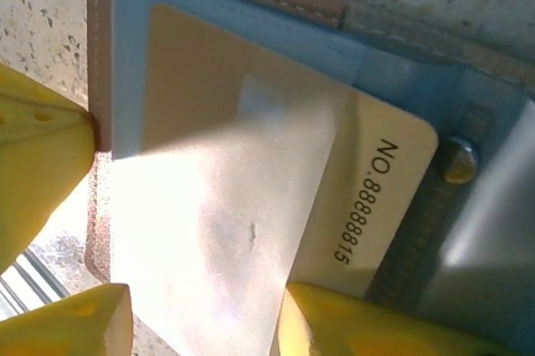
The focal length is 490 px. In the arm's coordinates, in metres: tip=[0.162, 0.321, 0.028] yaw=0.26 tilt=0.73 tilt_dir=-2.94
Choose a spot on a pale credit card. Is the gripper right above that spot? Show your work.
Pale credit card: at (245, 184)
Where the gripper would land: (236, 282)
Gap right in the image ≈ 0.001 m
Gap up in the image ≈ 0.024 m
Image right, in the arm's axes = (cos(yaw), sin(yaw)) = (cos(0.26), sin(0.26)) = (0.966, 0.257)
Image up, in the arm's axes = (-sin(yaw), cos(yaw)) = (-0.257, 0.966)
Move = gap right · image right + gap up · image up = 0.001 · (0.966, 0.257) + 0.024 · (-0.257, 0.966) = (-0.005, 0.023) m
New position = tip + move = (0.162, 0.321) + (-0.005, 0.023) = (0.157, 0.344) m
Distance to move = √((-0.005)² + 0.023²) = 0.024 m
Lined up (within 0.02 m)? 0.024 ≥ 0.02, so no
